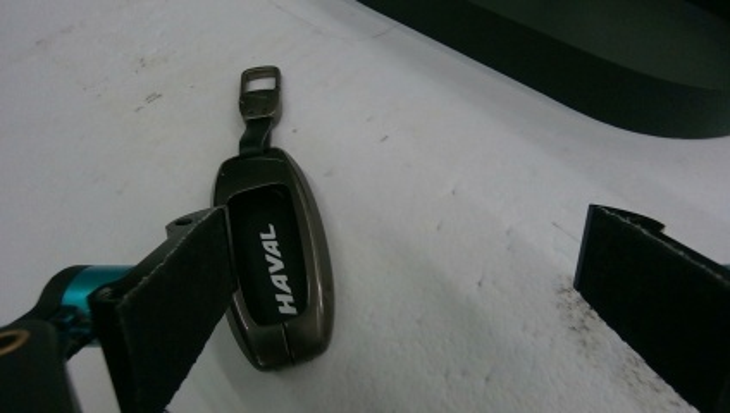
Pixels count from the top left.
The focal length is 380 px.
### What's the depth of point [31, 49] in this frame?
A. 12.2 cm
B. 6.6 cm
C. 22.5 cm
C

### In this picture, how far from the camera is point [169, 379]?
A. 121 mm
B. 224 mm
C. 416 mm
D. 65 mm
D

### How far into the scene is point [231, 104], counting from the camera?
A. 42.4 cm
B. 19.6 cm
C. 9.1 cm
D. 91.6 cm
B

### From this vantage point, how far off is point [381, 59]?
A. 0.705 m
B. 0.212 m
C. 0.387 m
B

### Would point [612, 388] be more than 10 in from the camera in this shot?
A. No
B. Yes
A

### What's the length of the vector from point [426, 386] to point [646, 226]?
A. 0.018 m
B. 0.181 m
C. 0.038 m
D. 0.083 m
D

